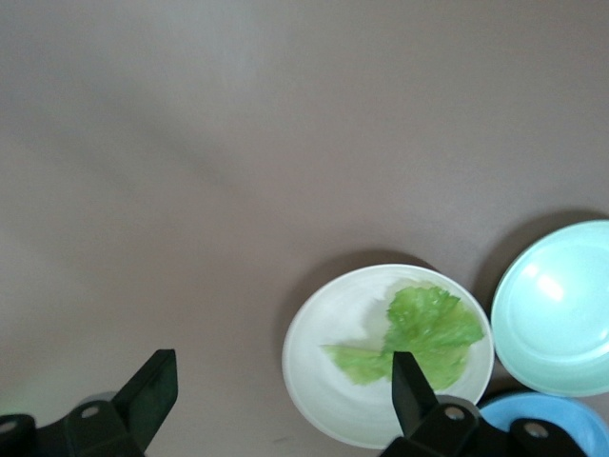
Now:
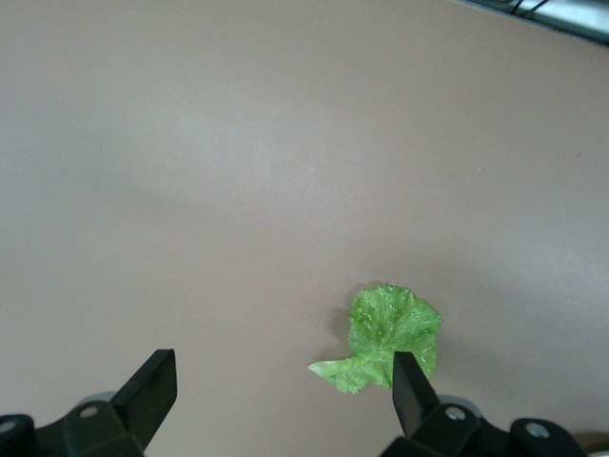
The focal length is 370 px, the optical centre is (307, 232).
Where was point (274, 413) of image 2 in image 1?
[49, 146]
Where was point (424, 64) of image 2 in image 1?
out of view
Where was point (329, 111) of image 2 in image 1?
out of view
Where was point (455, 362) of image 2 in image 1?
[277, 133]
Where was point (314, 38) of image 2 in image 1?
out of view
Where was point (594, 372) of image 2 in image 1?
[419, 181]
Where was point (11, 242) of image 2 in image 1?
out of view
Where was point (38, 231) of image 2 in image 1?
out of view
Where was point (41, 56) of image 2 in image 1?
out of view
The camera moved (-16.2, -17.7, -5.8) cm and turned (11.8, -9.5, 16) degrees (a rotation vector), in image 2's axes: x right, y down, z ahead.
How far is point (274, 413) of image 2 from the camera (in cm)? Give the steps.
Match in image 1: (49, 146)
Lens distortion: small
Without the rotation = (49, 146) rotated by (-11.8, 9.5, -16) degrees = (130, 286)
Shift in x = 130 - 274 = -144 px
Pixels from centre = 130 - 307 = -177 px
Depth = (focal length × move right - pixels from centre × move ahead) / shift = (370 × (-16.2) - (-177) × (-5.8)) / (-144) = (-5994 - 1026.6) / (-144) = -7020.6 / (-144) = 48.8 cm
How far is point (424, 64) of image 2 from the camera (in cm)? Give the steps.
Match in image 1: out of view, so can't triangulate
Estimated depth ≈ 43.1 cm
